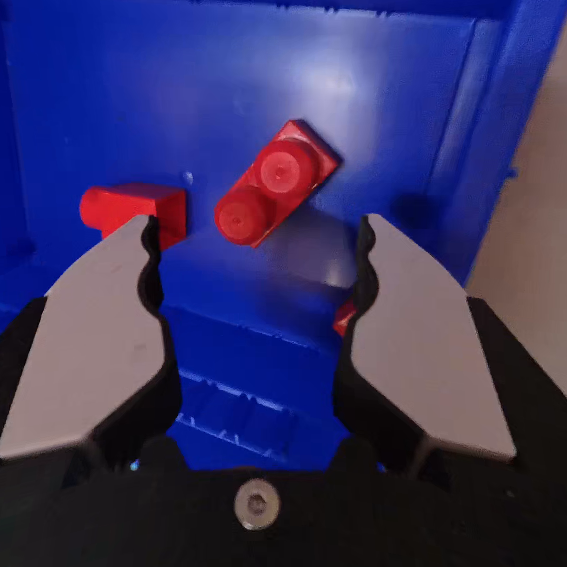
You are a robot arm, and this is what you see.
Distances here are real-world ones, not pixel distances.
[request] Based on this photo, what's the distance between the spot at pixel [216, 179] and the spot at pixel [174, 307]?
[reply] ~97 millimetres
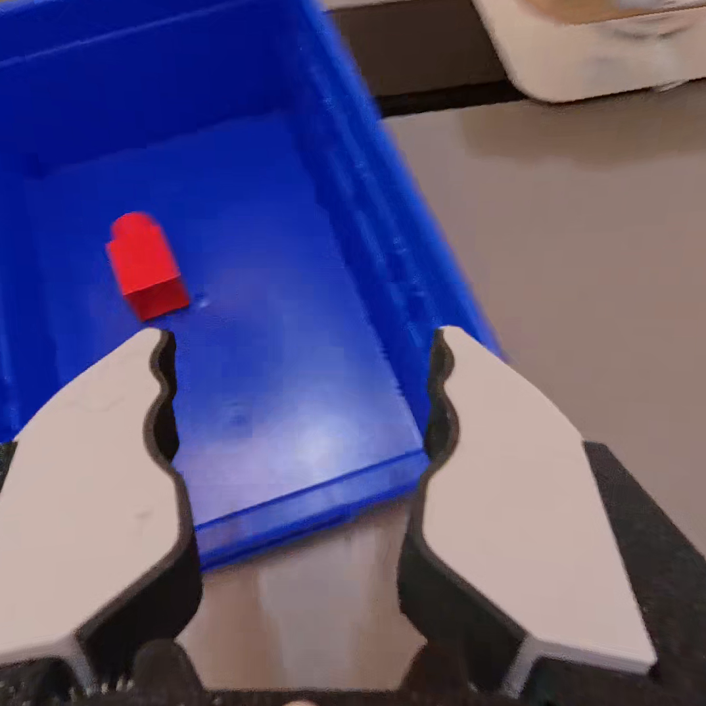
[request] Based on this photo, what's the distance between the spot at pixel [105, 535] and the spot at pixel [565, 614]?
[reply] ~60 millimetres
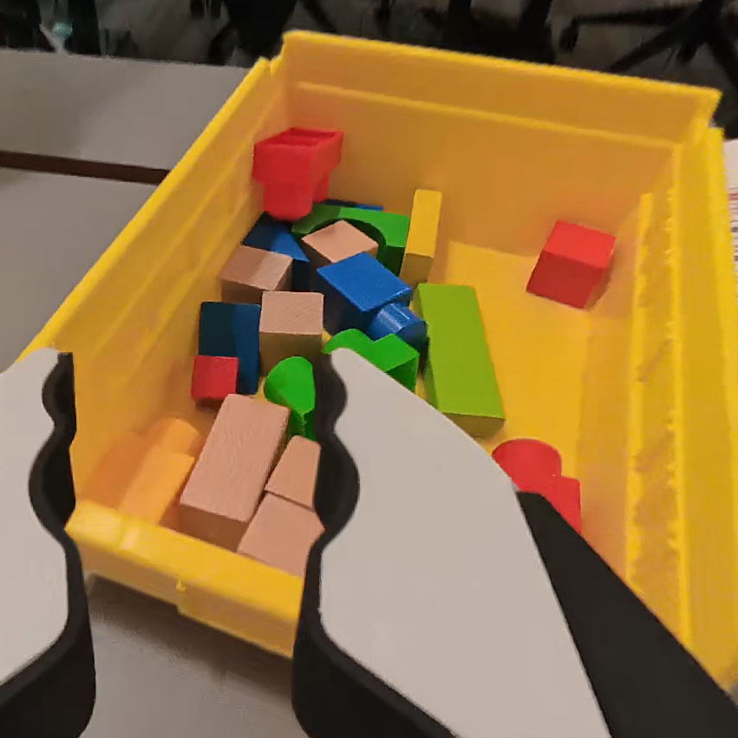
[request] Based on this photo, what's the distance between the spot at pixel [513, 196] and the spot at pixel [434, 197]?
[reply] ~42 millimetres
